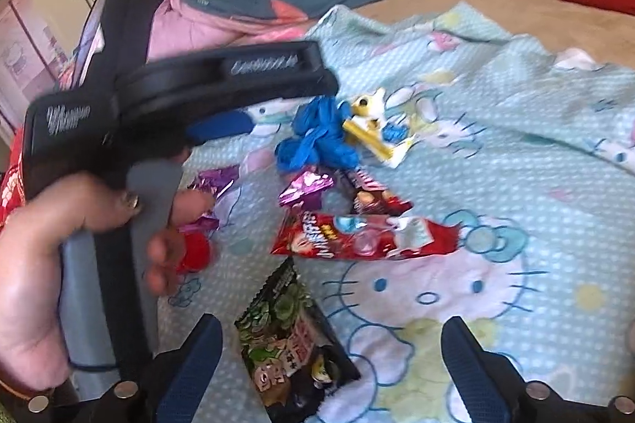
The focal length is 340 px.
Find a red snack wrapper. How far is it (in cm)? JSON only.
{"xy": [321, 236], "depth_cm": 17.8}
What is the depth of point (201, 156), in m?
0.316
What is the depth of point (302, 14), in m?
0.696
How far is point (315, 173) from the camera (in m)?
0.206
